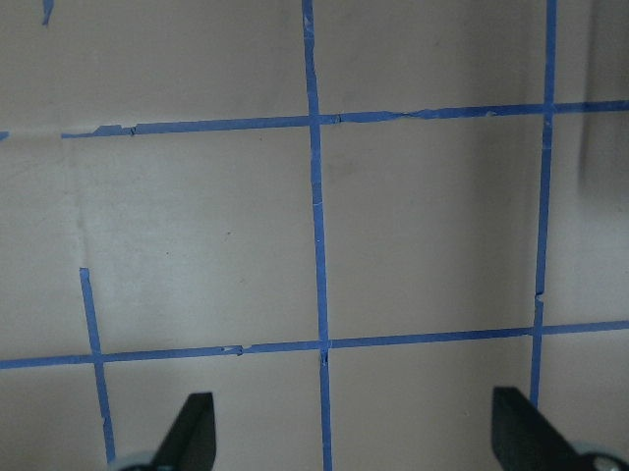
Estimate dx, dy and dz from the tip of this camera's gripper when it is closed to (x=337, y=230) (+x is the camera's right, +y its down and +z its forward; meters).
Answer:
(0.010, -0.063, 0.318)

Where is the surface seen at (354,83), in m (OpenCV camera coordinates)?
(0.037, -0.150, 0.451)

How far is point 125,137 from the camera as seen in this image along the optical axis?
452 mm

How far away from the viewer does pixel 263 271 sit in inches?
19.05

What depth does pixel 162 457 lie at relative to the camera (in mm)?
110

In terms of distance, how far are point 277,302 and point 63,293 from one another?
225 mm

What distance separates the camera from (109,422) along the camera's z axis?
510 mm

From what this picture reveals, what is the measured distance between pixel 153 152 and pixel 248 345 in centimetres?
22.6

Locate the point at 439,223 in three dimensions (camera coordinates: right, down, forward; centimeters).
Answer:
(13.0, -1.3, 48.1)

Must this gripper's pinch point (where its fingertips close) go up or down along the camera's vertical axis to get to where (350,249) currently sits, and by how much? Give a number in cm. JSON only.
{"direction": "up", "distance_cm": 4.3}

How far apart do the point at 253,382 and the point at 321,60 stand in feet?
1.142

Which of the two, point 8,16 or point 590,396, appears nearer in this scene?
point 8,16

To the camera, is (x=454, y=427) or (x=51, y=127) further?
(x=454, y=427)

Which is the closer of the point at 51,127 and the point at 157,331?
the point at 51,127

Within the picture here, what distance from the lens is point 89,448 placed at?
0.515 m

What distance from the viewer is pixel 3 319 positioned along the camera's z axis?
1.581ft

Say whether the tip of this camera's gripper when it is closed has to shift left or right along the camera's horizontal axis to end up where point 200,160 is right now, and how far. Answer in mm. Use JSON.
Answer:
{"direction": "left", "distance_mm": 129}

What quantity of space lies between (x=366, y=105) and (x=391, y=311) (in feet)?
0.720

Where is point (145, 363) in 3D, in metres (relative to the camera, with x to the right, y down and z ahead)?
(-0.186, 0.140, 0.498)

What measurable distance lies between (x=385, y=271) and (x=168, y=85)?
11.37 inches

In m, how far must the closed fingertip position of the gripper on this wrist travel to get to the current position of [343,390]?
0.372

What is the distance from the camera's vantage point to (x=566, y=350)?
0.515 metres

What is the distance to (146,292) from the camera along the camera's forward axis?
0.483 meters

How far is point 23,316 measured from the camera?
0.482 meters

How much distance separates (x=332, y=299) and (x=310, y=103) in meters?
0.206
